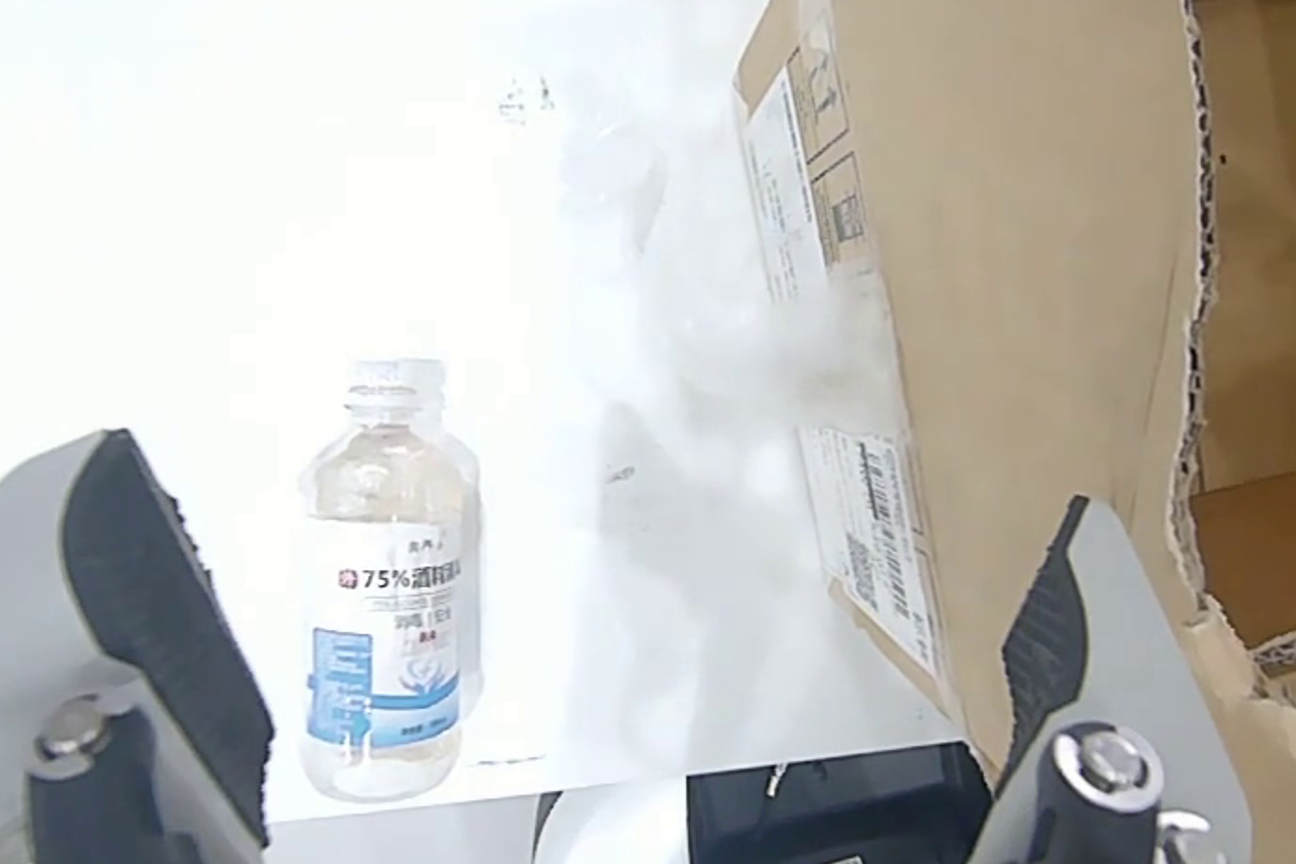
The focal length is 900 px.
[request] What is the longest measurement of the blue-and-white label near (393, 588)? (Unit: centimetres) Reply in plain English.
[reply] Physically, the blue-and-white label near (393, 588) is about 9 centimetres in length.
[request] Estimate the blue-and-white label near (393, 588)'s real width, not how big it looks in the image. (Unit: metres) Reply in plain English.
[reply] From the image, the width of the blue-and-white label near (393, 588) is estimated at 0.06 metres.
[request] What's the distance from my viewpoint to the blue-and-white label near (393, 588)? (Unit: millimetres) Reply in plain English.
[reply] The depth of the blue-and-white label near (393, 588) is 350 millimetres.
